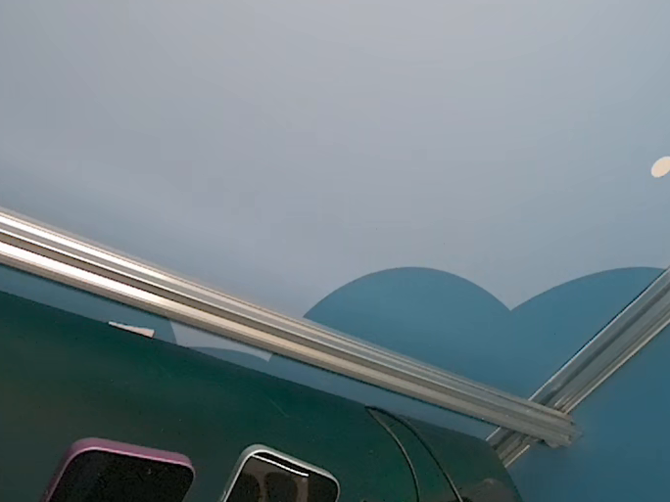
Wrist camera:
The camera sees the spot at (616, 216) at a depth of 0.768 m.
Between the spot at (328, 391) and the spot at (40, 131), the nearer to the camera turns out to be the spot at (40, 131).
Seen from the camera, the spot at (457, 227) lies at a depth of 0.704 m.
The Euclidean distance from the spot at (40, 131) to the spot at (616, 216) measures 0.609 m.
